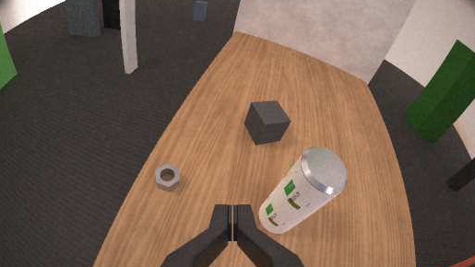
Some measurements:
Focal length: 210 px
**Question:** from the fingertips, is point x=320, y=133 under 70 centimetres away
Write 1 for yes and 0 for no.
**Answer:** 1

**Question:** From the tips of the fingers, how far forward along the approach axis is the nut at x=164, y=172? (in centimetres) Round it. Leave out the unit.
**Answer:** 13

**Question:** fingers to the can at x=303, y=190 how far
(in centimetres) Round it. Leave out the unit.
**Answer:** 7

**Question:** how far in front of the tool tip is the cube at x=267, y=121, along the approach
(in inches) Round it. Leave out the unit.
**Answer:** 8

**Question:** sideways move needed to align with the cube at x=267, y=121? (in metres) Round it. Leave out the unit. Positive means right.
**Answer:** +0.05

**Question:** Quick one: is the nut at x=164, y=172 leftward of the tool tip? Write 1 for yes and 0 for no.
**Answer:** 1

